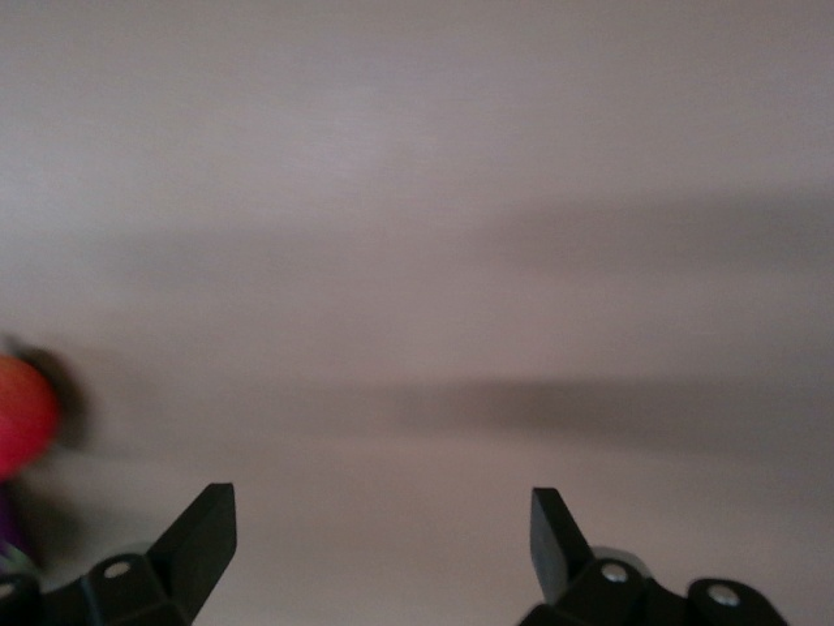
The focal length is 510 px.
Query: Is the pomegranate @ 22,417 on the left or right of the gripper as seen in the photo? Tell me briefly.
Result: In this image, the pomegranate @ 22,417 sits on the gripper's left.
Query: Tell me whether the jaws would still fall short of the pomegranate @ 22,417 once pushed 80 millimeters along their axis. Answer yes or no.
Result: Yes
